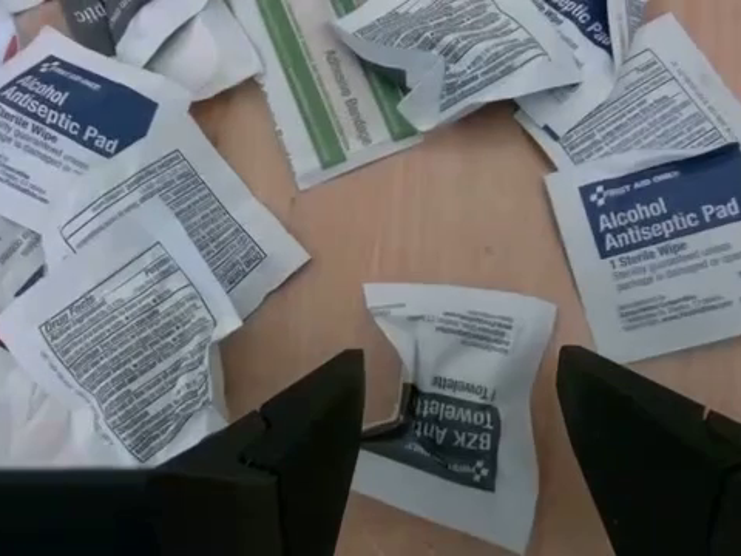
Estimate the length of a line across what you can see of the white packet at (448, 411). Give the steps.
Real size ≈ 5.5 cm
Opposite edges: (438, 522), (461, 287)
Apparent size = sqrt((461 - 438)^2 + (522 - 287)^2) = 236 px
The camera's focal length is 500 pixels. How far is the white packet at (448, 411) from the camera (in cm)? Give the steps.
Distance from the camera = focal length * real size / apparent size = 500 * 5.5 / 236 = 11.7 cm
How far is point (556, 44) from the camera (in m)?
0.126
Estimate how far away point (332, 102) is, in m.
0.134
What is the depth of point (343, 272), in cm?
12.7
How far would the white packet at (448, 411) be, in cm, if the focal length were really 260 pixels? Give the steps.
Distance from the camera = focal length * real size / apparent size = 260 * 5.5 / 236 = 6.1 cm
